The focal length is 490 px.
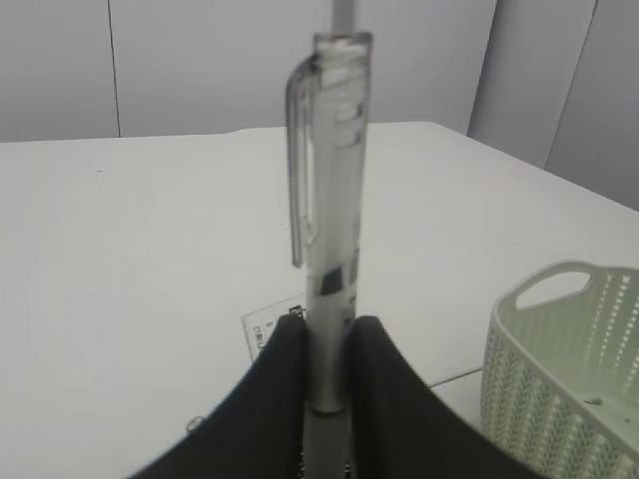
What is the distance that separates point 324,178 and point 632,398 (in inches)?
13.60

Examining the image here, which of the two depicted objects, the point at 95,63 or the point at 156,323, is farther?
the point at 95,63

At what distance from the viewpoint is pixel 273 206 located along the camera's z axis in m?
0.570

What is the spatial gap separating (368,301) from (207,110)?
1.958ft

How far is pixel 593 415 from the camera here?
0.675 ft

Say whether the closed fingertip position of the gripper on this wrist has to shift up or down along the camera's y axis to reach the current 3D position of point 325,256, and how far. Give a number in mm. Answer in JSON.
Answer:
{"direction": "up", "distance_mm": 25}

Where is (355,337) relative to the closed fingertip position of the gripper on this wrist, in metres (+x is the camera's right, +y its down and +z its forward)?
(0.005, -0.007, -0.014)

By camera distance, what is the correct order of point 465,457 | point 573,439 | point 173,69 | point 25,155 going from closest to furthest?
point 465,457
point 573,439
point 25,155
point 173,69

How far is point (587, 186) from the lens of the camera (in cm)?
102.5

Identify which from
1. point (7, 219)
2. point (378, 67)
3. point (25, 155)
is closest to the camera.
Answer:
point (7, 219)

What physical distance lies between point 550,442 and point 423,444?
0.660 ft

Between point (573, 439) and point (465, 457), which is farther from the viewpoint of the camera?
point (573, 439)

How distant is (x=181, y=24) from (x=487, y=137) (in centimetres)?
78.5

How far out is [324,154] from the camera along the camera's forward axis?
0.090 metres

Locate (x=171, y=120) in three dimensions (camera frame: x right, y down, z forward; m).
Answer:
(-0.262, -0.181, 0.868)

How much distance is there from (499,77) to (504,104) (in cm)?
6.5

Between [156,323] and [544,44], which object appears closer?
[156,323]

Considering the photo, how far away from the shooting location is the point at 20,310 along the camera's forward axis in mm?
365

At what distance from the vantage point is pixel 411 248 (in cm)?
51.3

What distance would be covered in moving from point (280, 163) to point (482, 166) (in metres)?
0.326

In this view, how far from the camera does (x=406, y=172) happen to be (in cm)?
72.5

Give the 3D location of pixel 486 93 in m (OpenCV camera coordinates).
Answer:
(0.410, -0.320, 1.218)

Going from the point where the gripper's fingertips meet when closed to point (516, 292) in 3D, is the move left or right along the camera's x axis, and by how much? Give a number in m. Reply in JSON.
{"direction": "right", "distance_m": 0.111}

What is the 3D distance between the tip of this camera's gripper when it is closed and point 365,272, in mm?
342

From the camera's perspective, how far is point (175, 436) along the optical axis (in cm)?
28.0

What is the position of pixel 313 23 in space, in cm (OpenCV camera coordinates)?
(-1.4, -36.7, 90.6)

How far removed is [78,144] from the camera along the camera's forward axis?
0.692 m
